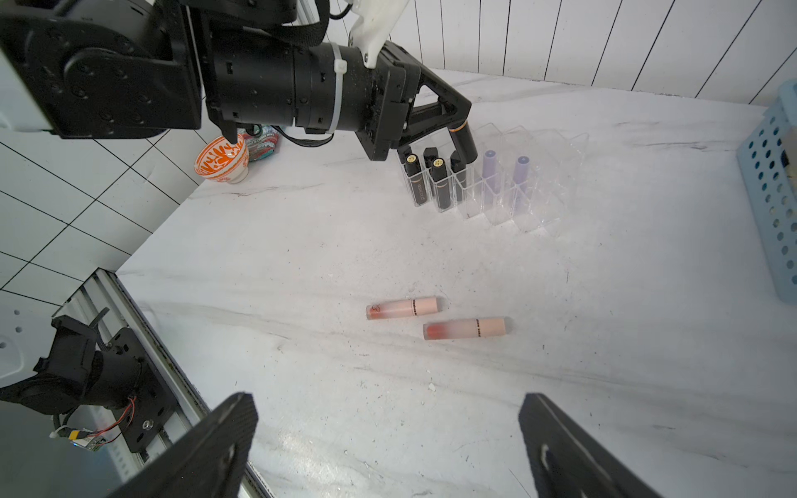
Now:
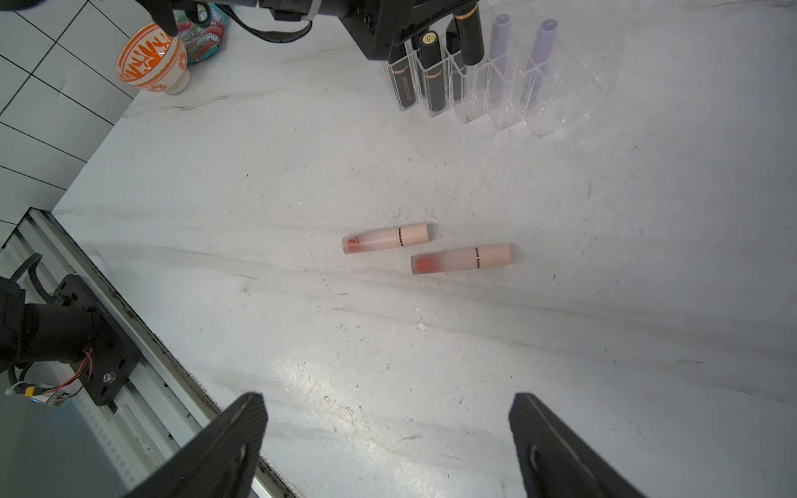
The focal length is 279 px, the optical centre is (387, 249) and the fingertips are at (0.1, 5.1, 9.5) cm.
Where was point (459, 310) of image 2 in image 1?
[464, 373]
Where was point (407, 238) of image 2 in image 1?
[420, 308]
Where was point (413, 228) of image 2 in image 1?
[424, 301]
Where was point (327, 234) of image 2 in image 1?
[353, 302]
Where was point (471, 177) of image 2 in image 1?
[472, 261]
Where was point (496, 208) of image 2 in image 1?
[493, 287]
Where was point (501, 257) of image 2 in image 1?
[498, 328]
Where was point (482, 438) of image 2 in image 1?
[487, 495]
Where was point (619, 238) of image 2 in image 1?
[594, 316]
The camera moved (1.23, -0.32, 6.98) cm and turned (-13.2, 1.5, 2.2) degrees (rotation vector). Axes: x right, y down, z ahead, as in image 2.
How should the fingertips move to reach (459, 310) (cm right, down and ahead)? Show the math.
In image 1: (464, 373)
Lens distortion: small, but non-square pixels can throw off triangulation
Depth ≈ 26.9 cm
Right of the camera ≈ 6.9 cm
Down from the camera ≈ 5.5 cm
From the fingertips = (right, down, depth) - fingertips = (6.9, 5.5, 26.9) - (0.1, 5.1, 9.5) = (6.8, 0.4, 17.4) cm
Between the fingers? no
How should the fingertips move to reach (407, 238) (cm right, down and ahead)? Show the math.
In image 1: (420, 308)
Lens distortion: small
Without the rotation = (420, 308) rotated by (13.2, -1.5, -2.2) degrees = (413, 242)
Shift in x = 413 - 407 = 6 px, too small to triangulate
Depth ≈ 29.1 cm
Right of the camera = (x - centre x) × depth / focal length = (407 - 387) × 29.1 / 279 = 2.1 cm
Down from the camera = (y - centre y) × depth / focal length = (238 - 249) × 29.1 / 279 = -1.1 cm
From the fingertips = (right, down, depth) - fingertips = (2.1, -1.1, 29.1) - (0.1, 5.1, 9.5) = (2.0, -6.2, 19.6) cm
Between the fingers? no
